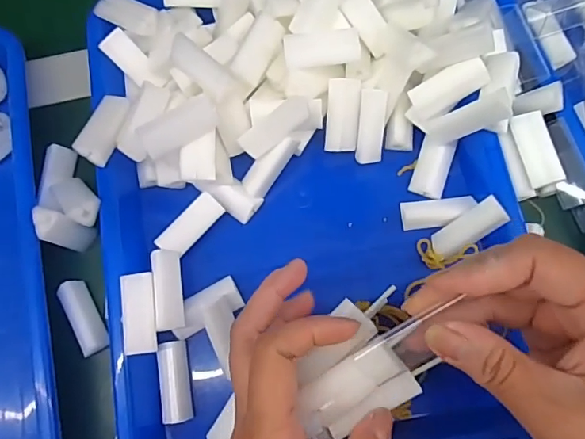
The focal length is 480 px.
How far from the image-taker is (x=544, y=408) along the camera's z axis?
170mm

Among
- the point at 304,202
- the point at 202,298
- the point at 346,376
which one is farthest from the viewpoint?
the point at 304,202

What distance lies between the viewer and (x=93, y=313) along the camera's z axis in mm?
302

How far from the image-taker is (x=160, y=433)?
27.9cm

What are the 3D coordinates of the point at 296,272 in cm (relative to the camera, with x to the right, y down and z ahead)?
(0.2, 2.6, 23.9)

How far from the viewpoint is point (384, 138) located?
313mm

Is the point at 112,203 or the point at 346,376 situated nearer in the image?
the point at 346,376

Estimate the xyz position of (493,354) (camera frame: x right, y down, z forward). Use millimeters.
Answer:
(76, 51, 182)

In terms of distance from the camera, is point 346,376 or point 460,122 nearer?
point 346,376

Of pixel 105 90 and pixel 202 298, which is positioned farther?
pixel 105 90

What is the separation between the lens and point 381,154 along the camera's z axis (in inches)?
12.38

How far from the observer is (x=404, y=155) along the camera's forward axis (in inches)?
12.55

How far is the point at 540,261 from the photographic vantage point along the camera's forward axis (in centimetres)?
17.6

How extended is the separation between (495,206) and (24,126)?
11.83 inches

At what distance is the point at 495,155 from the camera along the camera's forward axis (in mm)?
294

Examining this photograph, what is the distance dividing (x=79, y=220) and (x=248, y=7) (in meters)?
0.175

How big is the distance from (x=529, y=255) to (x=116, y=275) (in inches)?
8.62

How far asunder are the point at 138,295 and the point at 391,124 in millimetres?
190

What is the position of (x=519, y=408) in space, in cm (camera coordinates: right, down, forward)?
(8.3, 6.9, 17.6)

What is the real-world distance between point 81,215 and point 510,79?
271mm

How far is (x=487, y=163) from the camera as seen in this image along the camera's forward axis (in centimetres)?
29.6

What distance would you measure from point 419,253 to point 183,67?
186mm

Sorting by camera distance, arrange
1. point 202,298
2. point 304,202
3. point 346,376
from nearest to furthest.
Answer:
point 346,376 < point 202,298 < point 304,202
